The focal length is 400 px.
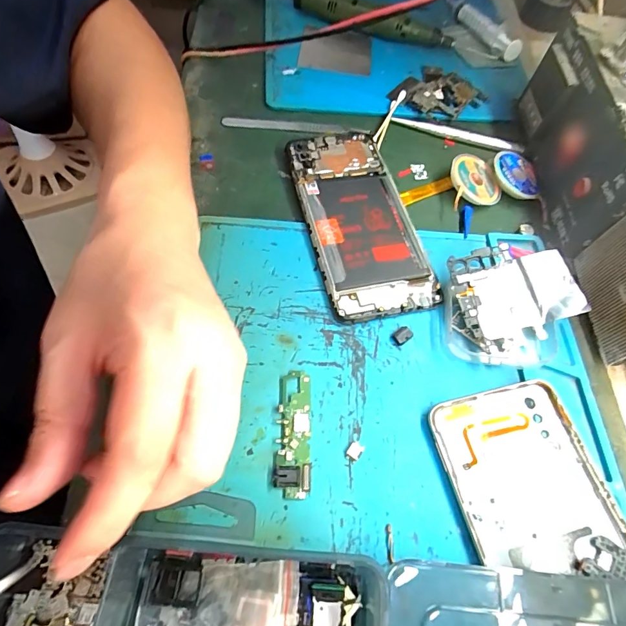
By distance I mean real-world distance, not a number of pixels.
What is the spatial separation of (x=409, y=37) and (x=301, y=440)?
38.3 cm

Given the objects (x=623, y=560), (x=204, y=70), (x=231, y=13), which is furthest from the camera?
(x=231, y=13)

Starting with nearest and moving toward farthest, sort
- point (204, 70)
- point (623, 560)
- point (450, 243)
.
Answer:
point (623, 560) → point (450, 243) → point (204, 70)

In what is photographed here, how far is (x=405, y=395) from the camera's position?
23.1 centimetres

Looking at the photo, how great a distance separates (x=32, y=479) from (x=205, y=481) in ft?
0.18

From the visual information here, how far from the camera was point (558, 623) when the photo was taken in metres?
0.17

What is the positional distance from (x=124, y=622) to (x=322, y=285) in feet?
0.63

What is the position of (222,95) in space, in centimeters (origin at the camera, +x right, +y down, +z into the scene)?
(-7.8, -18.8, 35.3)

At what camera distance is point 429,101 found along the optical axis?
1.132 feet

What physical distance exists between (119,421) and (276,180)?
8.87 inches

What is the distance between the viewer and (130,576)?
172 mm

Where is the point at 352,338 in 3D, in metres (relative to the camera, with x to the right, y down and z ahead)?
(0.024, 0.015, 0.244)

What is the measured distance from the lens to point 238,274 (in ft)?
0.85

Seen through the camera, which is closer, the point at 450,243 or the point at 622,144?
the point at 622,144

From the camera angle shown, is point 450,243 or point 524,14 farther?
point 524,14

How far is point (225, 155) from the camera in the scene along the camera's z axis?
314 mm

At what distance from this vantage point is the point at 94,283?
0.520ft

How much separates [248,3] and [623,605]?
53.7 centimetres

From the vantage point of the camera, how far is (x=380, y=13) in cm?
28.8

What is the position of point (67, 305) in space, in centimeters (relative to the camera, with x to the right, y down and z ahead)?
(-9.6, -0.3, 16.0)

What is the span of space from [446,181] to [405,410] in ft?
0.61

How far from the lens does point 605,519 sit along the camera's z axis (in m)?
0.20

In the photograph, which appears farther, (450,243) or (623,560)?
(450,243)
